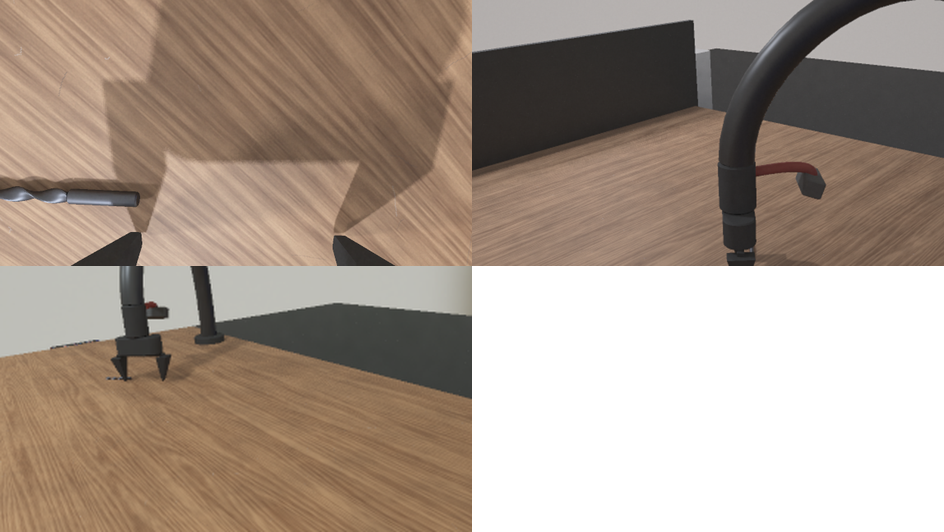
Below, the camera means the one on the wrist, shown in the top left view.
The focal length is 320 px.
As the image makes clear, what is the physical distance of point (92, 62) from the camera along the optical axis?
0.120 meters

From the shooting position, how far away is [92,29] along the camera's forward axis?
11.6 cm

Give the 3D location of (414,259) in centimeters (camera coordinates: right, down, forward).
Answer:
(8.4, 6.0, 15.0)

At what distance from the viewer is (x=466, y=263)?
0.151 metres

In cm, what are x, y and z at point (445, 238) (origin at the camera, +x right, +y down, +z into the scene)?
(9.7, 4.9, 14.6)

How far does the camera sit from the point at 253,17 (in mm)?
114

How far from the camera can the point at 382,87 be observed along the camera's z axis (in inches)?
4.83

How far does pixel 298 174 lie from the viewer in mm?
135

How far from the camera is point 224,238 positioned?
14.6 centimetres

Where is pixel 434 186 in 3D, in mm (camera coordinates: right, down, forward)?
(86, 23, 137)

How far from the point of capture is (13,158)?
5.24 inches

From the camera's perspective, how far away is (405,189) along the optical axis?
138 mm
